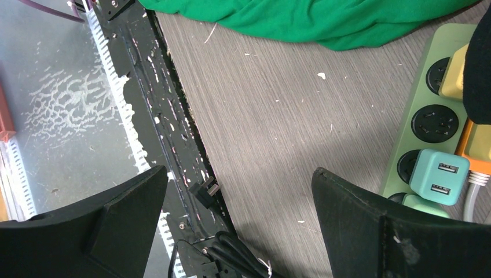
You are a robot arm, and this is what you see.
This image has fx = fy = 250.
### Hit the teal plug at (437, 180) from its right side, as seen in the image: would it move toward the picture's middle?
yes

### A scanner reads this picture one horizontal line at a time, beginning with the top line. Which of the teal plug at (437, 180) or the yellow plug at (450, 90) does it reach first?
the yellow plug

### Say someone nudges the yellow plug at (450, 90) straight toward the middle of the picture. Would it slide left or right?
left

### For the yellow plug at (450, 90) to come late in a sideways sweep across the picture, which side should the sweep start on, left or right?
left

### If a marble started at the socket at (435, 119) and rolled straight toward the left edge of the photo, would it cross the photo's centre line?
yes

